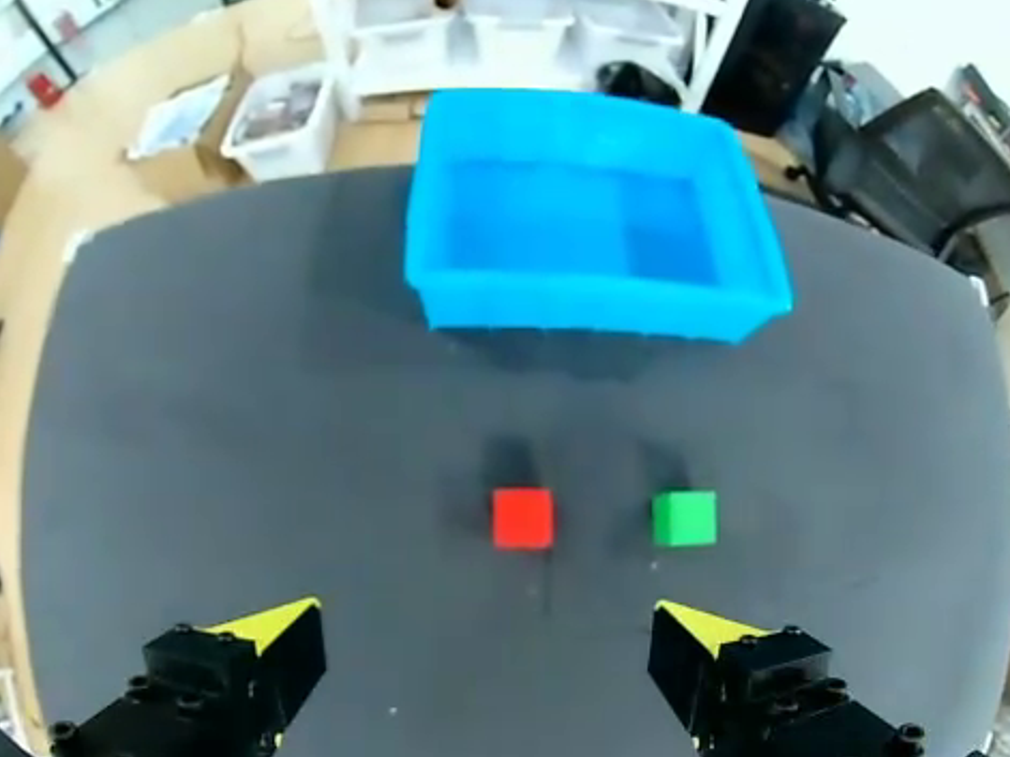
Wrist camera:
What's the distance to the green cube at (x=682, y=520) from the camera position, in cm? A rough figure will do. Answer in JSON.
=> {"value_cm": 24}
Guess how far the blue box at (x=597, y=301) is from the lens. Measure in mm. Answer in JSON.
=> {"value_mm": 243}
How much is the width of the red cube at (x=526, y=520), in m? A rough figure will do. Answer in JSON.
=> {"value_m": 0.03}
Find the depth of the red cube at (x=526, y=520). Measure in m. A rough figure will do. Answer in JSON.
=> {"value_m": 0.24}
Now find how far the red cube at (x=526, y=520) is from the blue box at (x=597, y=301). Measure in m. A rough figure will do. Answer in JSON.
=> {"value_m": 0.13}
